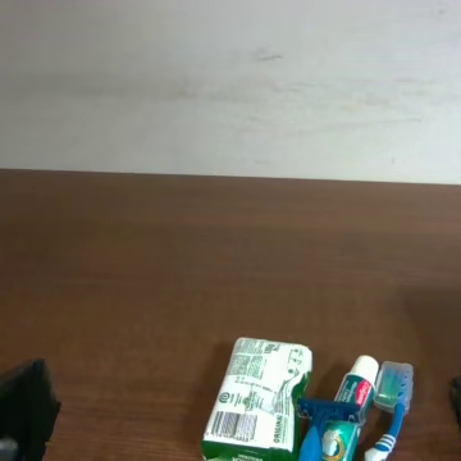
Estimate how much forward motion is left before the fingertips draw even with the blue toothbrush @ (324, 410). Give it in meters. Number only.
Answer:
0.109
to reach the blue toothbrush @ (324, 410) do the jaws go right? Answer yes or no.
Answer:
yes
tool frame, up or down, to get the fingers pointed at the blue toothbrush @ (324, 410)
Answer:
down
